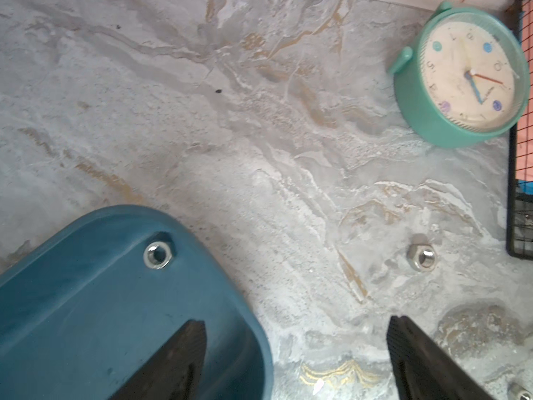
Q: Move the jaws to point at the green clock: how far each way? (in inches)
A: Move 6.2in right and 3.0in up.
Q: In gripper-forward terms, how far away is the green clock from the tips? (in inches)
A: About 7.6in along the axis.
